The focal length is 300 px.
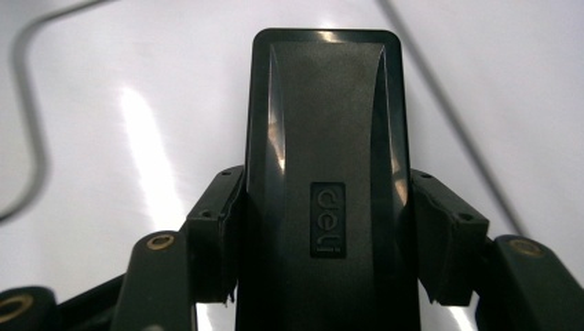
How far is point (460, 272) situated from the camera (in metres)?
0.064

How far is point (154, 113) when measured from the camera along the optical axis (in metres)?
0.126

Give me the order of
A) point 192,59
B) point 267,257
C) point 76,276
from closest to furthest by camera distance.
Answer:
point 267,257 < point 76,276 < point 192,59

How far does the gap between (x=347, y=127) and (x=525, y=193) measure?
0.088 metres

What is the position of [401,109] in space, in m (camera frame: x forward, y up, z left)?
(0.084, 0.016, -0.031)

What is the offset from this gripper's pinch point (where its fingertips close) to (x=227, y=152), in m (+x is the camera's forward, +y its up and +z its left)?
(0.009, 0.012, 0.035)

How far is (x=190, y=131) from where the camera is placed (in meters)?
0.124

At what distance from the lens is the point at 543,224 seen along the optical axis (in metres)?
0.116

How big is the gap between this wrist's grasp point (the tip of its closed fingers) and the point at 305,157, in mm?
33

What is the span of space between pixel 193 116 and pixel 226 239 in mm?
76

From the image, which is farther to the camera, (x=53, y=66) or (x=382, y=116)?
(x=53, y=66)

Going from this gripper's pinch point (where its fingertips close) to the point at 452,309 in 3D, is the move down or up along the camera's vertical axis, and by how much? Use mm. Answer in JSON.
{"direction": "down", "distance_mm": 40}

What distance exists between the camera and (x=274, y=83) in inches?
3.39

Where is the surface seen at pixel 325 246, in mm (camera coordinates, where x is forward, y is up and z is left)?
(76, -21, -9)

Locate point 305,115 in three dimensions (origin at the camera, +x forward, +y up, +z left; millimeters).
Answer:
(84, 14, -4)

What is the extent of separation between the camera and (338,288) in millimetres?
74

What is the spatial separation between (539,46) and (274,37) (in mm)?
125

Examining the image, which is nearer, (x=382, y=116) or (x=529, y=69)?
(x=382, y=116)

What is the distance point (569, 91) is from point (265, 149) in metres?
0.137

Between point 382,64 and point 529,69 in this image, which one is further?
point 529,69

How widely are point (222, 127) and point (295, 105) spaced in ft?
0.162

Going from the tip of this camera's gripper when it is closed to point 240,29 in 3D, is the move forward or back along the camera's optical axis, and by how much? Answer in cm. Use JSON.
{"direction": "forward", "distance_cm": 2.2}

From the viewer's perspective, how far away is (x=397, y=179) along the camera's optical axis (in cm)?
8.0

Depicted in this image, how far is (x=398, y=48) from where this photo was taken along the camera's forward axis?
0.087 m

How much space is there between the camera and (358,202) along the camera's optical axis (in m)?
0.078

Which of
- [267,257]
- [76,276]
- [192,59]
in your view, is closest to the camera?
[267,257]

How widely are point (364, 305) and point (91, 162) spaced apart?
11.7cm
